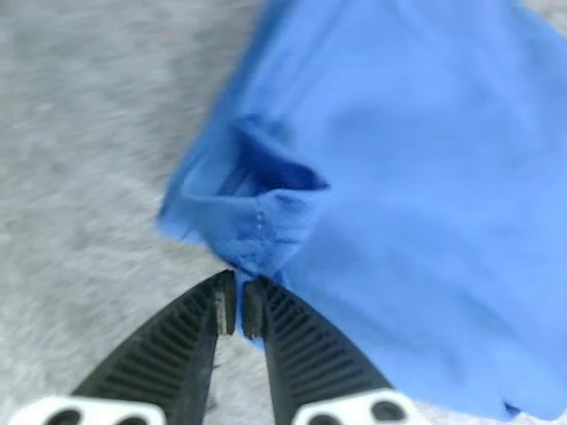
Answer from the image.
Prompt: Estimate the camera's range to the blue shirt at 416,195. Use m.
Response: 0.152 m

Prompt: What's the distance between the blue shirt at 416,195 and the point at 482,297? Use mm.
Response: 51 mm

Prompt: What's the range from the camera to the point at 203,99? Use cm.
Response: 16.2 cm

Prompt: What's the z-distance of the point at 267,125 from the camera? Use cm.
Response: 14.6 cm

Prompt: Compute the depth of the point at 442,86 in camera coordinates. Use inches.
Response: 5.7 in

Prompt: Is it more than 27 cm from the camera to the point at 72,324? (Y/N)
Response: N

